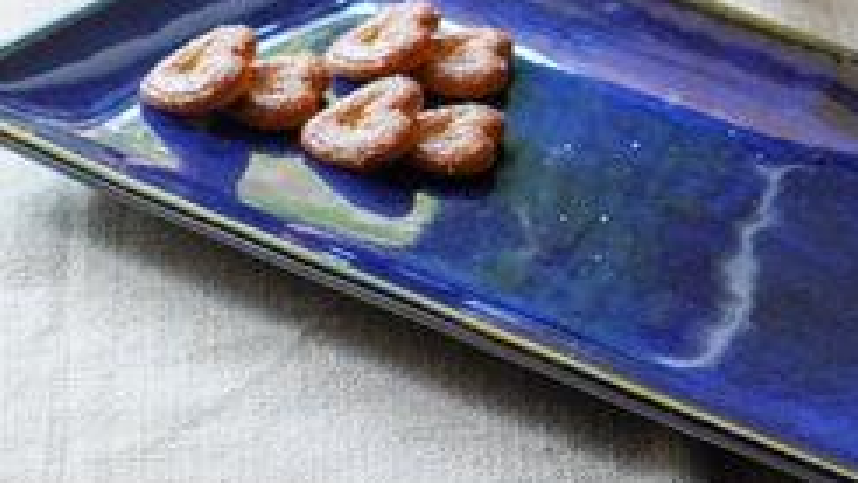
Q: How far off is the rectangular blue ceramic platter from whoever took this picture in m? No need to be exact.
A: 1.3
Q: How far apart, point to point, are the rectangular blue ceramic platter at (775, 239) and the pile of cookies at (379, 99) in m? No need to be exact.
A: 0.1
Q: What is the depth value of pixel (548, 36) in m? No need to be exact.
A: 1.4
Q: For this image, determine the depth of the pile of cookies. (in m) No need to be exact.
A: 1.3
